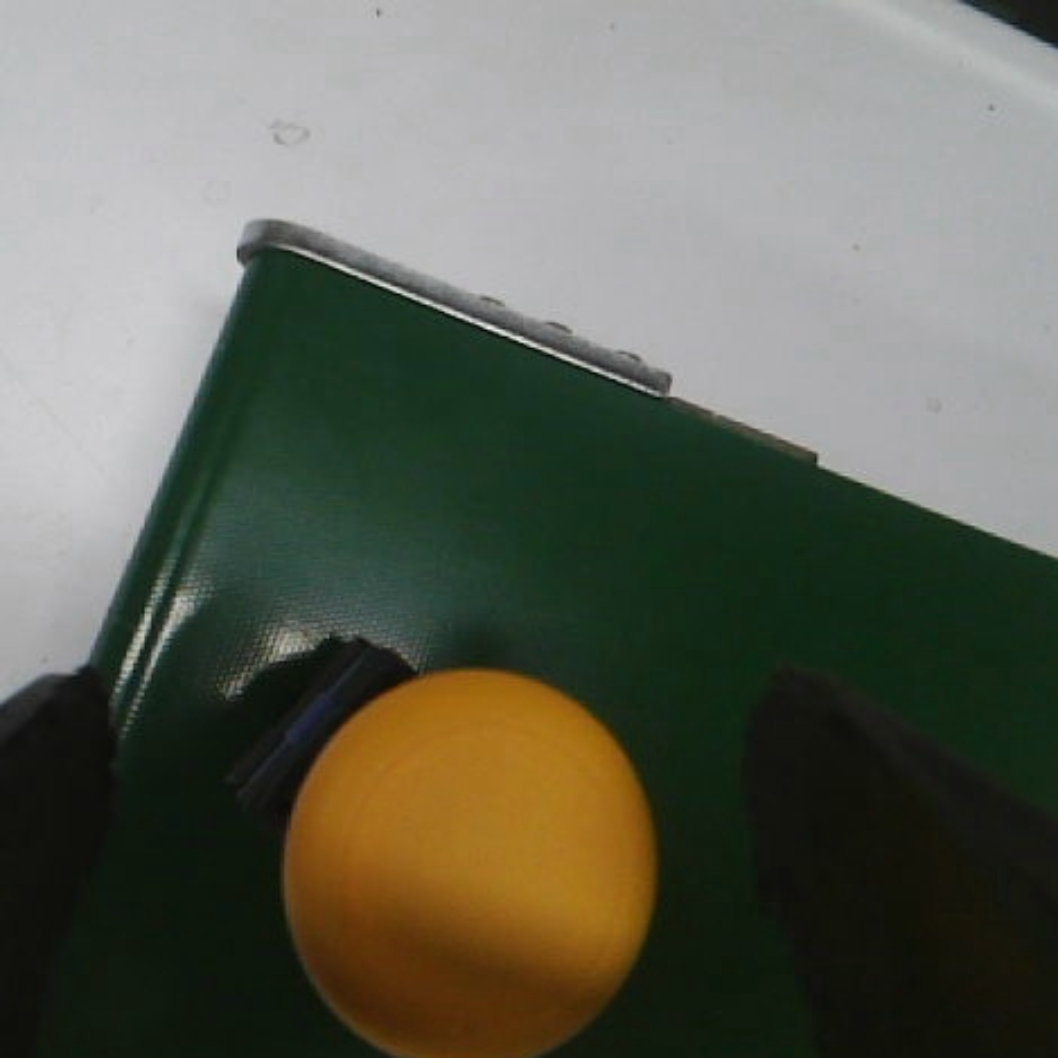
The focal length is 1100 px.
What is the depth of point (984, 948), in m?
0.08
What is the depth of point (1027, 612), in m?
0.21
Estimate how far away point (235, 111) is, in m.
0.27
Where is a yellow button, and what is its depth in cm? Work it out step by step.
Pixel: (468, 867)
Endpoints: (320, 996), (586, 707)
Span in pixels = √((586 - 320)² + (996 - 707)²) = 393 px
Real span ≈ 4.2 cm
Depth = focal length · real span / span in pixels = 1100 · 4.2 / 393 = 11.8 cm
